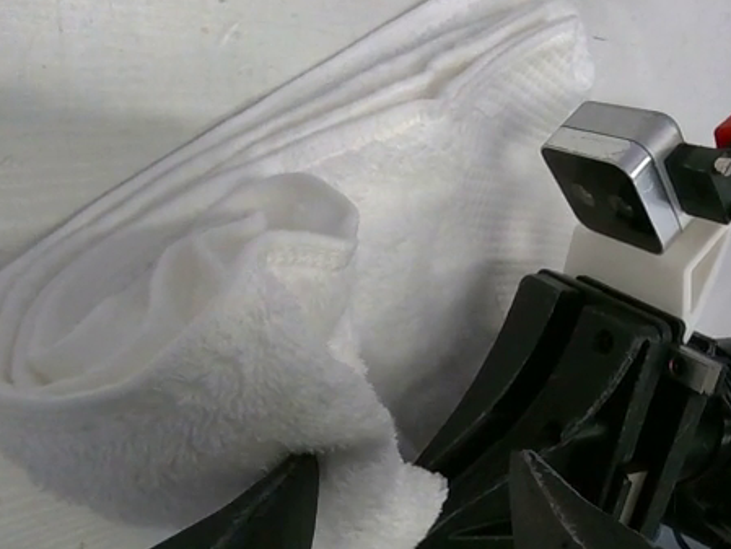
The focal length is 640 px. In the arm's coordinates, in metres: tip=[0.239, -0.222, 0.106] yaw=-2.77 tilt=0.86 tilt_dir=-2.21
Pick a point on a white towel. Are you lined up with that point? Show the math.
White towel: pixel (170, 359)
Spot straight below the gripper: (387, 440)
Gap right in the image ≈ -0.040 m
Gap up in the image ≈ 0.029 m
Image right, in the arm's axes = (cos(yaw), sin(yaw)) = (cos(-2.77), sin(-2.77)) = (-0.932, -0.363)
Image up, in the arm's axes = (-sin(yaw), cos(yaw)) = (0.363, -0.932)
Move = gap right × image right + gap up × image up = -0.040 × (-0.932, -0.363) + 0.029 × (0.363, -0.932) = (0.048, -0.013) m
New position = tip + move = (0.239, -0.222) + (0.048, -0.013) = (0.287, -0.235) m
Length of the move = √(0.048² + (-0.013)²) = 0.050 m
Lined up (within 0.02 m)? 0.050 ≥ 0.02, so no
